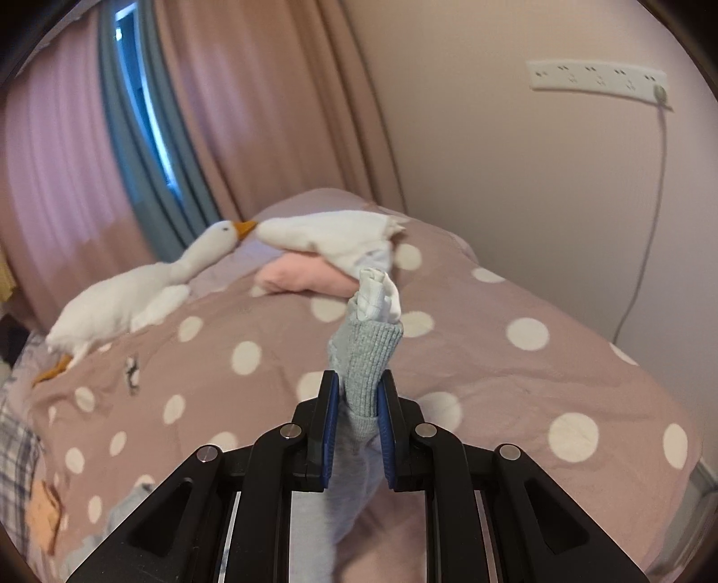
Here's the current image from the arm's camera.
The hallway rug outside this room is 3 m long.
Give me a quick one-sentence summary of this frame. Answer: A two-jaw gripper holds a grey ribbed piece of fabric over a bed with polka-dot bedding, with a white plush goose lying near the curtains.
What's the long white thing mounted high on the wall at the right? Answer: a power outlet strip
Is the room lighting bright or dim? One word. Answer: Dim
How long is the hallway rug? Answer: The hallway rug is 3 m long.
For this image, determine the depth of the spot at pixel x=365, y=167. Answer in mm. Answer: 1284 mm
